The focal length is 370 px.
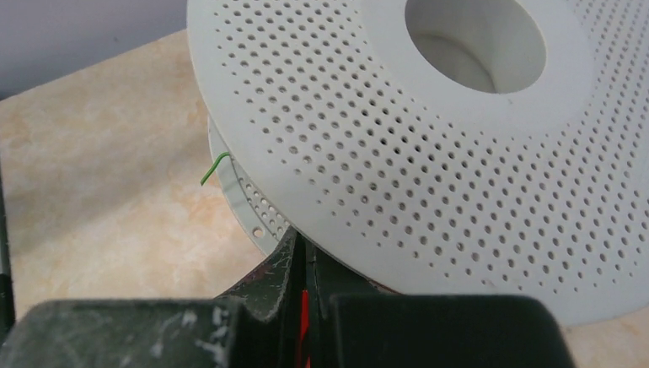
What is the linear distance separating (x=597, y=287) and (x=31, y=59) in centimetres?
76.0

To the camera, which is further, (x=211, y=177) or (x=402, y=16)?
(x=211, y=177)

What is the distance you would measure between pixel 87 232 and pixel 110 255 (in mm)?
48

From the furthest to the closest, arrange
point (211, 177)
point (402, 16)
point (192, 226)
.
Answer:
point (211, 177), point (192, 226), point (402, 16)

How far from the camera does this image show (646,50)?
0.476 feet

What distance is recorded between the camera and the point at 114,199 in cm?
43.5

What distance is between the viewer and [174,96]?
527 millimetres

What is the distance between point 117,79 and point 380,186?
590 millimetres

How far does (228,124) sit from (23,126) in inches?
23.13

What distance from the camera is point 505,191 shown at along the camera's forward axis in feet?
0.353

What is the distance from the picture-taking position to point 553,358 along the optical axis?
0.031 meters

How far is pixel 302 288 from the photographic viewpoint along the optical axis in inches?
3.94

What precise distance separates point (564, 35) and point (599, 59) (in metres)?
0.015

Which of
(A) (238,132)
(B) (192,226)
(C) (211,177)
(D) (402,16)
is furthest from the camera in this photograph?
(C) (211,177)

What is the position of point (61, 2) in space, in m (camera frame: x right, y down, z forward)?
(-0.403, -0.279, 0.542)

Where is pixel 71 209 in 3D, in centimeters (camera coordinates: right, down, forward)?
(-30.6, 3.1, 43.0)

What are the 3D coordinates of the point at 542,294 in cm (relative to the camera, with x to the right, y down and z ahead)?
(5.8, 2.9, 9.8)

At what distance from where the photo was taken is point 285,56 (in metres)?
0.107

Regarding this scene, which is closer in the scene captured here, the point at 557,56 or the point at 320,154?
the point at 320,154

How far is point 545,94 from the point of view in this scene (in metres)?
0.125

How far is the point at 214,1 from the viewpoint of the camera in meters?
0.110

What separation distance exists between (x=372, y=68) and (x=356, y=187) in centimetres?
4.0

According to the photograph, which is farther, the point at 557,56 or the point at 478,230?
the point at 557,56
